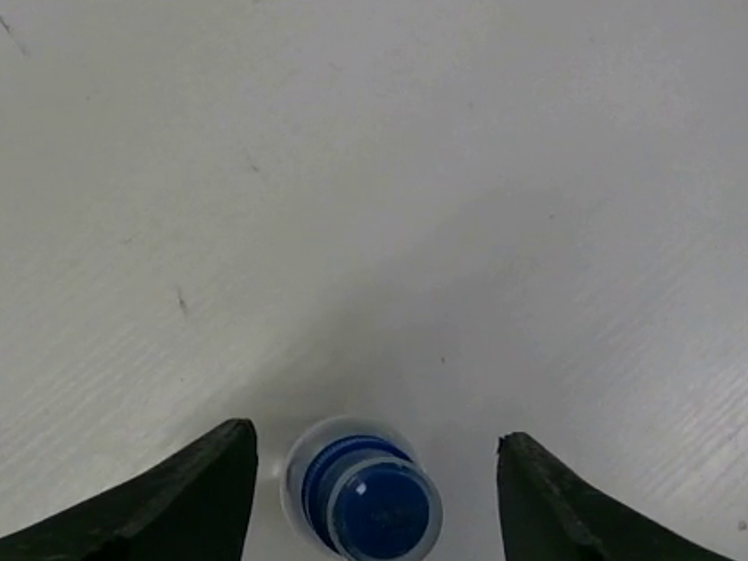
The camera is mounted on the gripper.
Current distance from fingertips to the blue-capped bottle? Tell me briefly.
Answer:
The blue-capped bottle lies roughly 4.5 cm from the fingertips.
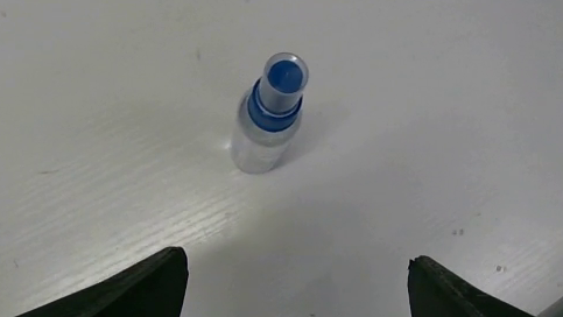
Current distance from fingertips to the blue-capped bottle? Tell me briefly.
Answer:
The blue-capped bottle lies roughly 7.5 cm from the fingertips.
